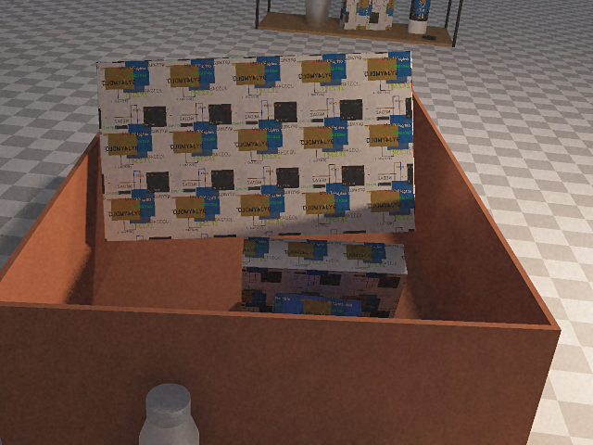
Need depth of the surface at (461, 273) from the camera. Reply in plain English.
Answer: About 68.8 cm.
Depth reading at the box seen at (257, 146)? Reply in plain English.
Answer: 68.3 cm.
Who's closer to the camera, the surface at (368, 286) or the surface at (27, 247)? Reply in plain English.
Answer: Should be the surface at (27, 247).
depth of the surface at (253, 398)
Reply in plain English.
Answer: 49.0 cm.
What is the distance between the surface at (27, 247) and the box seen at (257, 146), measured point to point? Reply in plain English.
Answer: Approximately 25.2 cm.
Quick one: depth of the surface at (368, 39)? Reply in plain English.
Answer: Maybe 208.4 cm.
